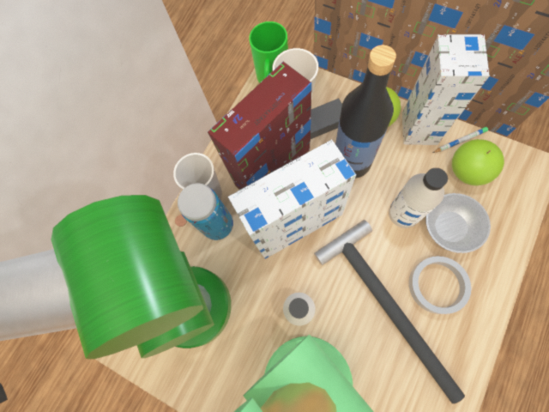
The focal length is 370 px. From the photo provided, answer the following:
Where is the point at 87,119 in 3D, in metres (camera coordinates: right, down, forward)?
(-0.413, -0.190, 0.811)

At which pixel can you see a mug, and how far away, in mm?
[267,41], 751 mm

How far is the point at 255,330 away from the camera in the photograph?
0.644 m

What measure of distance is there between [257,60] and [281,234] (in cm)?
35.7

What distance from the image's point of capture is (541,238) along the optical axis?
133.1 centimetres

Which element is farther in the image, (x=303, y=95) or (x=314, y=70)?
(x=314, y=70)

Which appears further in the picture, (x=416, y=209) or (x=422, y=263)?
(x=422, y=263)

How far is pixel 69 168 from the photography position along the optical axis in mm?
826

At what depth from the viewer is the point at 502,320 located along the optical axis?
24.30 inches

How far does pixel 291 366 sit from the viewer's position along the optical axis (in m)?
0.406

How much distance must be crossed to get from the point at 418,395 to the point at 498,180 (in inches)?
16.15

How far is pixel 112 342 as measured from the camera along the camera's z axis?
0.975ft

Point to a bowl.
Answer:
(459, 223)

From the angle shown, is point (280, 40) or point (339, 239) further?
point (280, 40)

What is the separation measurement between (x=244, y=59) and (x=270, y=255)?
1.253m

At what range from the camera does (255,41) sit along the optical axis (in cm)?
72.9

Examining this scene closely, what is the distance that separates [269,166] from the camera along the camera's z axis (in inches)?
24.86

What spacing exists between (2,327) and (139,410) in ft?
3.662

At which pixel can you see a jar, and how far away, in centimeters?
[205, 211], 55.8 centimeters

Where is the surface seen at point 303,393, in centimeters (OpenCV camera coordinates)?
(2.9, 19.0, 37.3)
